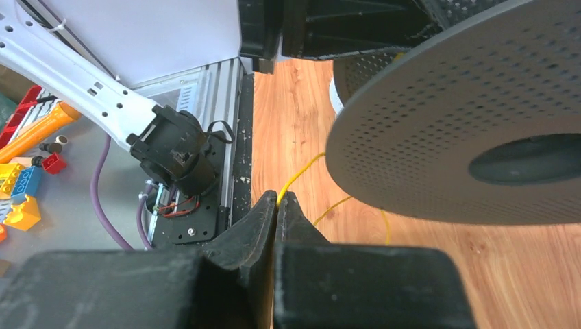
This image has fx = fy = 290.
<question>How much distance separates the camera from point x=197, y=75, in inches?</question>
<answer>Point x=197, y=75 is at a depth of 25.5 in.</answer>
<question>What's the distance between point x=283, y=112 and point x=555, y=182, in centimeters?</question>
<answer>The direct distance between point x=283, y=112 and point x=555, y=182 works out to 41.3 cm.</answer>
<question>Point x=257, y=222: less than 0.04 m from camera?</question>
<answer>no</answer>
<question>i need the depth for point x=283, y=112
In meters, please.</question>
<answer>The distance from the camera to point x=283, y=112 is 0.520 m.</answer>
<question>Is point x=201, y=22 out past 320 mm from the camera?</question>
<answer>yes</answer>
